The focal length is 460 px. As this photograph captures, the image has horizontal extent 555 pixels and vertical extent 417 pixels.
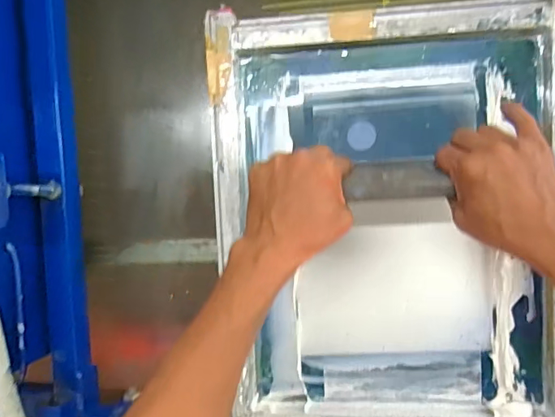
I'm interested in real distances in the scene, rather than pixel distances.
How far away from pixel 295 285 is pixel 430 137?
233mm

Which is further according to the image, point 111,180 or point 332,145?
point 111,180

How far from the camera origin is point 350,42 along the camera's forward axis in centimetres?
49.9

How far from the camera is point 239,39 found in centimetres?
52.7

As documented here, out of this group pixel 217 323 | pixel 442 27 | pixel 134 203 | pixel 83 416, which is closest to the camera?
pixel 217 323

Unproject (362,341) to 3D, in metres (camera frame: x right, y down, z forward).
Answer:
(0.102, 0.159, 0.543)

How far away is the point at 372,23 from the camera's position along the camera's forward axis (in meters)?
0.493

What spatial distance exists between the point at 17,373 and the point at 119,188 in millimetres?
231

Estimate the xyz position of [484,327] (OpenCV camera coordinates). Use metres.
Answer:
(0.236, 0.135, 0.508)

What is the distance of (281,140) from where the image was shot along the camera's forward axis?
1.806ft

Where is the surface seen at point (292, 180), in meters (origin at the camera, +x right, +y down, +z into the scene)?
(0.014, -0.024, 0.398)

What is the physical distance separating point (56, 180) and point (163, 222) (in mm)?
125

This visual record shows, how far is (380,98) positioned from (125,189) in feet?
1.090

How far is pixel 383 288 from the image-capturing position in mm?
539

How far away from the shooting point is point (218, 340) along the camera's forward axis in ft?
1.185

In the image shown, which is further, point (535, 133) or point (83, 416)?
point (83, 416)

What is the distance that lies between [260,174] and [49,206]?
0.837 ft

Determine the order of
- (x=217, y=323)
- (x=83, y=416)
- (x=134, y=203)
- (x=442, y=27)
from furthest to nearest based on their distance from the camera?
1. (x=134, y=203)
2. (x=83, y=416)
3. (x=442, y=27)
4. (x=217, y=323)

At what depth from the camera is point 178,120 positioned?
581 millimetres

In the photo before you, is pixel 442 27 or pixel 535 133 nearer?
pixel 535 133

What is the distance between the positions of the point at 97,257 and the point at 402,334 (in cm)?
38.9

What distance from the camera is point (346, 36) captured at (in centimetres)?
49.8

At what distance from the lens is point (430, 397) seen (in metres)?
0.525
